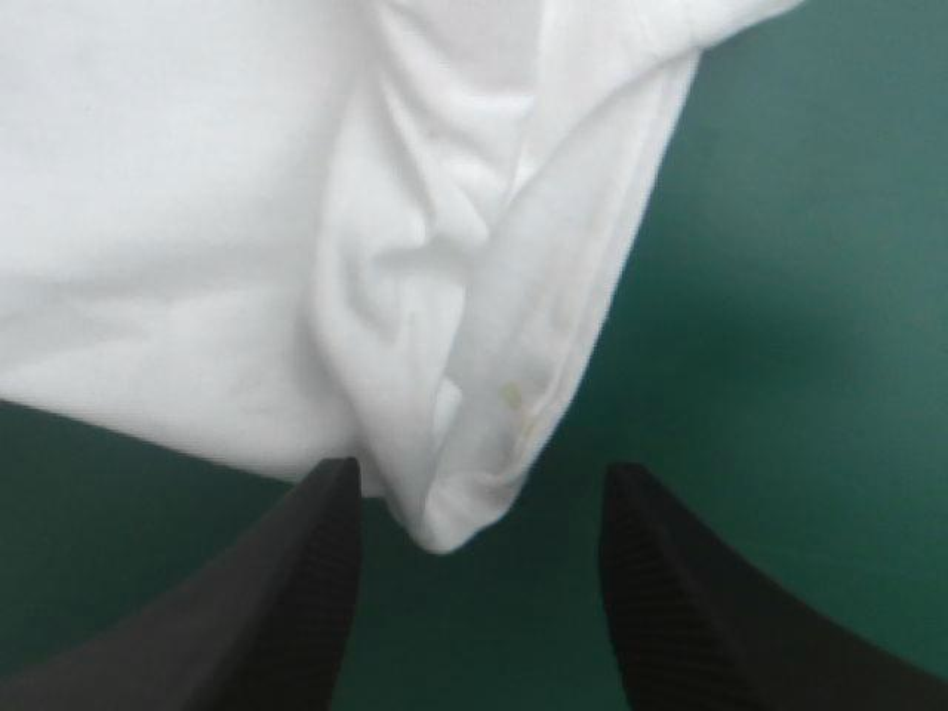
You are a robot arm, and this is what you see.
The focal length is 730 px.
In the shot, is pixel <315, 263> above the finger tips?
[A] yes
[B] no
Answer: A
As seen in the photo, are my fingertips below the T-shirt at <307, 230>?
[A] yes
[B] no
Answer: A
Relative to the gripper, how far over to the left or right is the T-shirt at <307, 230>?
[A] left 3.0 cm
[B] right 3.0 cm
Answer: A
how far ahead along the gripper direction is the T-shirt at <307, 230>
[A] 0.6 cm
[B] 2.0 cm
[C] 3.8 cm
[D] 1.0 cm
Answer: B
